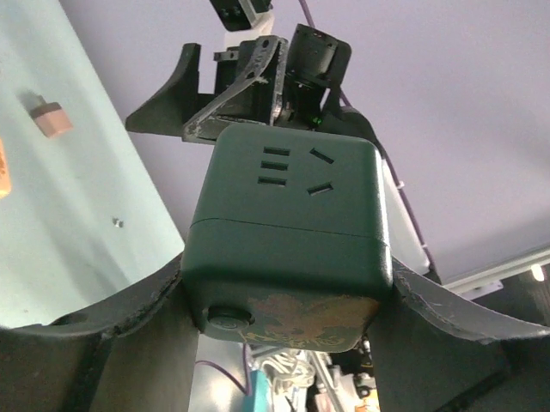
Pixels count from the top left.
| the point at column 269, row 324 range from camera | 11.2 cm |
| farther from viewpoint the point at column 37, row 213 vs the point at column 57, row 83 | The point at column 57, row 83 |
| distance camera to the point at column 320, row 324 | 10.9 cm |
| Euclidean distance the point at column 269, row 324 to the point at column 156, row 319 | 3.7 cm |
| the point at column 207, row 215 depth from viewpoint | 10.2 cm |
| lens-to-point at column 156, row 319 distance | 8.7 cm |
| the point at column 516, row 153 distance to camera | 73.5 cm |
